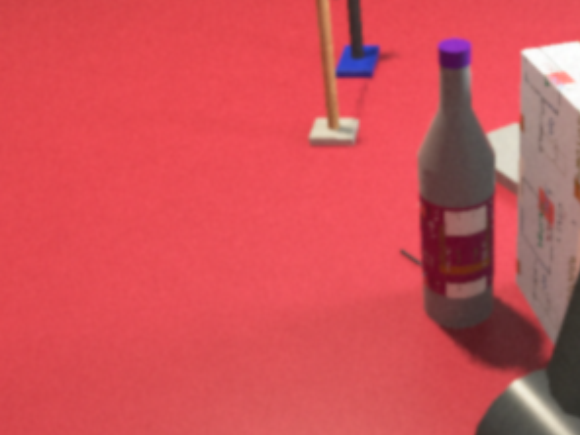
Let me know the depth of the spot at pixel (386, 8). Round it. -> 5 feet
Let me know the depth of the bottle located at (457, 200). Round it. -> 3 feet
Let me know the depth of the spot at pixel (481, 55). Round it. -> 5 feet
